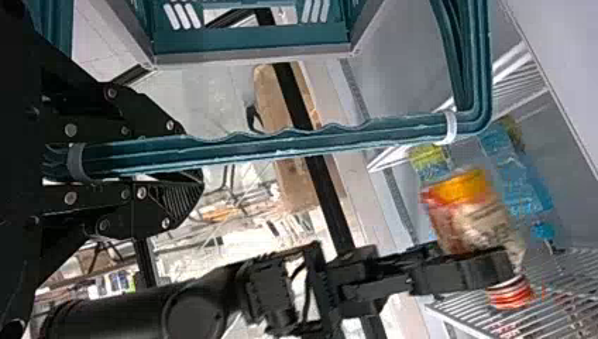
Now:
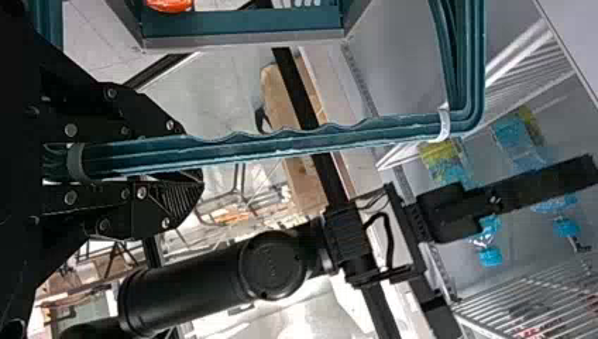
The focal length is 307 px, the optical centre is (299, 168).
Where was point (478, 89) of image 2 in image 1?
moved
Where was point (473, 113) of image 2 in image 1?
moved
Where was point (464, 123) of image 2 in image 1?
moved
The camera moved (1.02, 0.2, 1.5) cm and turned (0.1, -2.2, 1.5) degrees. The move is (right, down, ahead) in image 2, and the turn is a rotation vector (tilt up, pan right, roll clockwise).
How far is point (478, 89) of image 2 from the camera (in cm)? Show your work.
Same point in image 1: it moved, so can't triangulate
Estimated depth ≈ 20.0 cm
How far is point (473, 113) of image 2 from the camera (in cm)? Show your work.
Same point in image 1: it moved, so can't triangulate
Estimated depth ≈ 20.1 cm
